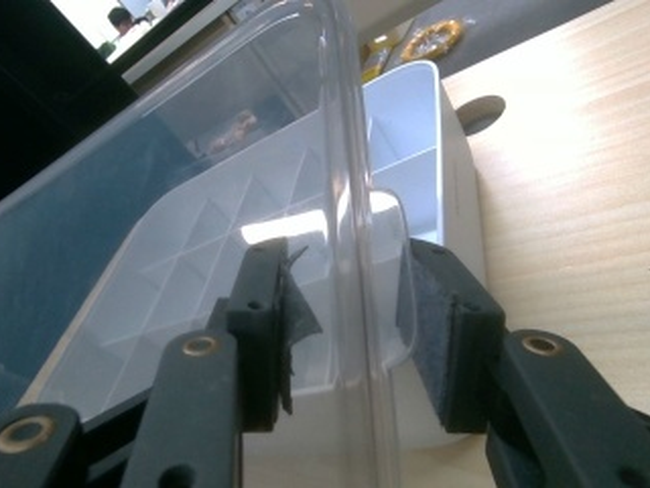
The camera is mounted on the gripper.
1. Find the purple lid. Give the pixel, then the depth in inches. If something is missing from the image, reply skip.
skip
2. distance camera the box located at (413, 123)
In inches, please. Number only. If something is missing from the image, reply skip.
12.8
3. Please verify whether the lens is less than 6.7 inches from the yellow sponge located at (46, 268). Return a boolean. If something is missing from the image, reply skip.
skip
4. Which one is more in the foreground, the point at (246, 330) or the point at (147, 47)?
point at (246, 330)
